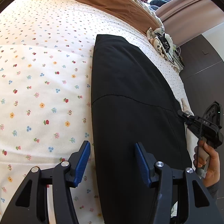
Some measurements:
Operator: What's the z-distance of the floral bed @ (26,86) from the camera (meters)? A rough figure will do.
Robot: Relative to the camera, the floral bed @ (26,86) sits at a depth of 0.12 meters.
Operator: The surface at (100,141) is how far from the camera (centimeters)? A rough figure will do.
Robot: From where the picture was taken, the surface at (100,141) is about 13 centimeters away.
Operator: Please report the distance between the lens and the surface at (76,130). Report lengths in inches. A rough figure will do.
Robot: The surface at (76,130) lies at roughly 6 inches from the camera.
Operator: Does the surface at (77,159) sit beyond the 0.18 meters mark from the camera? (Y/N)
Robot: N
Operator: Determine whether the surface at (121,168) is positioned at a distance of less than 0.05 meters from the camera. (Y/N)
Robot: N
